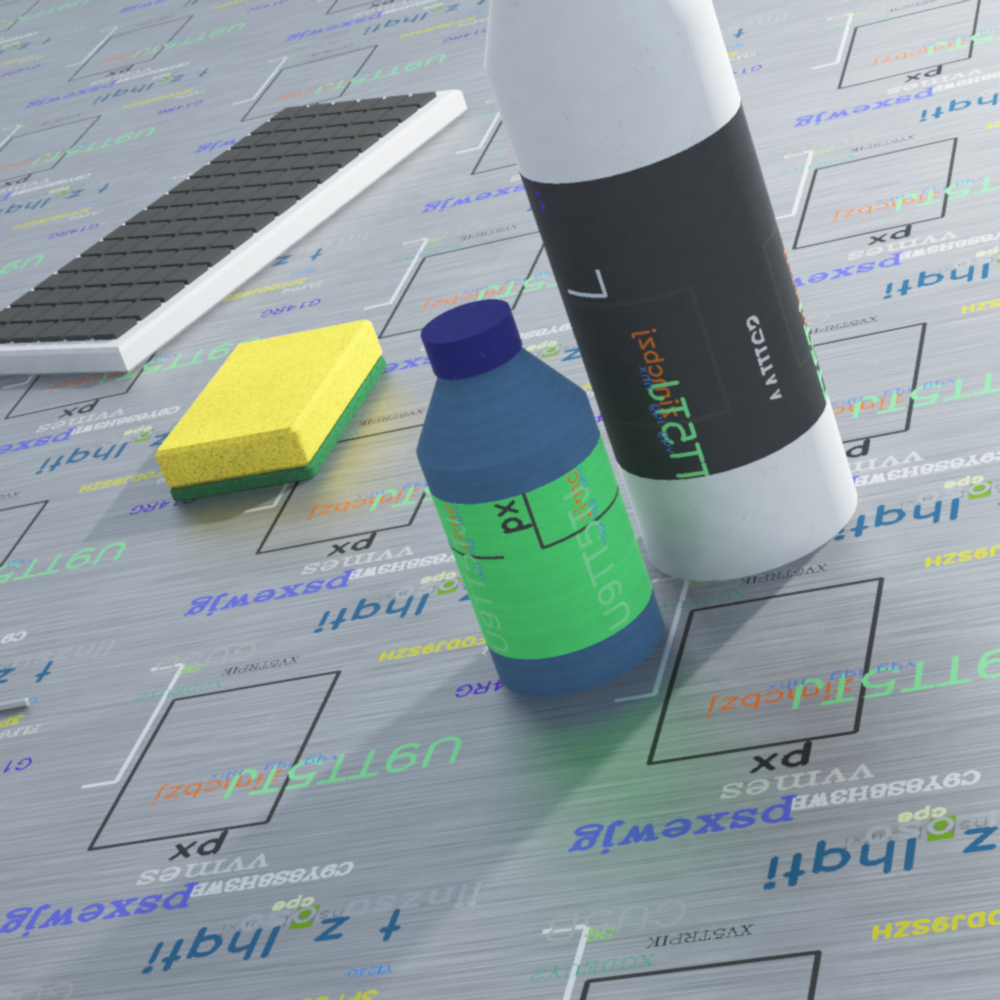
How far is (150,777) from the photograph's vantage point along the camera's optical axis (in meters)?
0.918

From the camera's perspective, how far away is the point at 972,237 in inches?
43.51

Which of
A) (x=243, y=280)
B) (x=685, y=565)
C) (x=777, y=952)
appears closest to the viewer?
(x=777, y=952)

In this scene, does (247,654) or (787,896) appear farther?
(247,654)

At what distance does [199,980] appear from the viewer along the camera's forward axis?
2.613ft

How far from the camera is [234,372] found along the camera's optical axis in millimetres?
1169

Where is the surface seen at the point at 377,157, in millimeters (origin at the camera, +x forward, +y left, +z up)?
(1426, 65, 182)

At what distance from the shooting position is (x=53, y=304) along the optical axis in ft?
4.470

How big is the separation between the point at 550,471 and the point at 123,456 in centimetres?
39.1

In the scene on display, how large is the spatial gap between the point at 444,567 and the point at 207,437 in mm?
166

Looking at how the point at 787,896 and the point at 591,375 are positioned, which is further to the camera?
the point at 591,375

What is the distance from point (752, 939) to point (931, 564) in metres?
0.193

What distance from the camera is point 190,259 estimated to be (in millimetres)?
1355

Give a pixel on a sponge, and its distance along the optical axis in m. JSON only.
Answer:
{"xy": [272, 412], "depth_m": 1.113}

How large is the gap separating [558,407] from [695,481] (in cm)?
7.0

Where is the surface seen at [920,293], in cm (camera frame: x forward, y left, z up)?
(107.2, -16.8, 8.2)

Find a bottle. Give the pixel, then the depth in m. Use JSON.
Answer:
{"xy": [532, 510], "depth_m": 0.848}

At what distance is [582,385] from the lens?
1.098m

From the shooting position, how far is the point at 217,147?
5.189 feet
